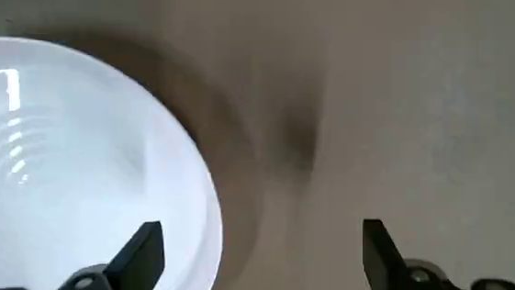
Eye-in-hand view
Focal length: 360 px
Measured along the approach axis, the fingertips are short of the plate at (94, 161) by 1.4 in.
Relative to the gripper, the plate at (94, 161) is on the left.
